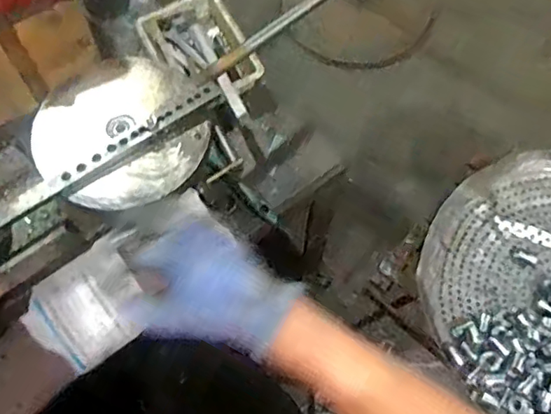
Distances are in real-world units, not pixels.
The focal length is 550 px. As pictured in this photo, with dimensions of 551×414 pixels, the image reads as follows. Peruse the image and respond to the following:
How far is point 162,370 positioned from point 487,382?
1.243ft

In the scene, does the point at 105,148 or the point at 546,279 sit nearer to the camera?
the point at 105,148

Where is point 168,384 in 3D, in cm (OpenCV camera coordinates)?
(-12.7, 20.9, 64.7)

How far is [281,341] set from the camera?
0.397 metres

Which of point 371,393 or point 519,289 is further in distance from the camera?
point 519,289

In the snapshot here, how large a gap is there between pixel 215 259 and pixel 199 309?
0.036 meters

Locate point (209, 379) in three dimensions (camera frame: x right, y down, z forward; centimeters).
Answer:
(-7.8, 20.0, 64.2)

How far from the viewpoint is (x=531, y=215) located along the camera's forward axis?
77.3 cm

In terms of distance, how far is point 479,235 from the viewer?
2.491 feet

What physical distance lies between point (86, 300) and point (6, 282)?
0.098 metres

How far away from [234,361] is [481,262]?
1.158ft

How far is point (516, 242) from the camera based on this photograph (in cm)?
75.7

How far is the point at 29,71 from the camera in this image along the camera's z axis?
70.1cm

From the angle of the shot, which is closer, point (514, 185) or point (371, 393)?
point (371, 393)

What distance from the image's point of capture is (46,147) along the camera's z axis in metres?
0.571

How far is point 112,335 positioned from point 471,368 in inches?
16.83

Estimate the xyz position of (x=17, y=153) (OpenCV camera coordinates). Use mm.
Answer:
(-291, -60, 605)

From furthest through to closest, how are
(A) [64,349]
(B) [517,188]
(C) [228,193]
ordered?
(B) [517,188] → (C) [228,193] → (A) [64,349]

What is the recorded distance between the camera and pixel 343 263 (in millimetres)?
1409

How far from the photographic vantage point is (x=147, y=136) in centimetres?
57.6

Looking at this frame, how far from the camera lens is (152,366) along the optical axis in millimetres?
657

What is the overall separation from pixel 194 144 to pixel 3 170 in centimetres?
21.7

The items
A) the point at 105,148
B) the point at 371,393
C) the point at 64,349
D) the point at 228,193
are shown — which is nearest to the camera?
the point at 371,393
